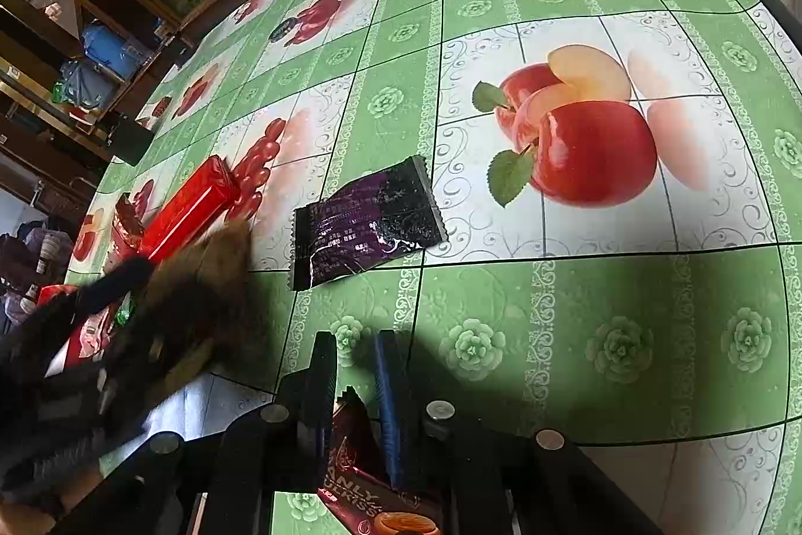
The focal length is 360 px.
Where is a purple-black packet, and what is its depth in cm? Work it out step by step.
Pixel: (382, 217)
Edge pixels: (293, 248), (432, 197)
Size in the image = √((432 − 293)² + (248 − 197)²) = 148 px
Physical size ≈ 6.2 cm
Distance from the camera = focal length × physical size ÷ size in the image = 360 × 6.2 ÷ 148 = 15.1 cm
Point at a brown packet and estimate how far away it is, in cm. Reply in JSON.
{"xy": [399, 528], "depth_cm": 7.8}
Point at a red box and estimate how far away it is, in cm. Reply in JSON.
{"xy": [209, 191], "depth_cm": 21.9}
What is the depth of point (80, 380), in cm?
9.5
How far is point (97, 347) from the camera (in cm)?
22.4
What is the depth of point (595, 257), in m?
0.098
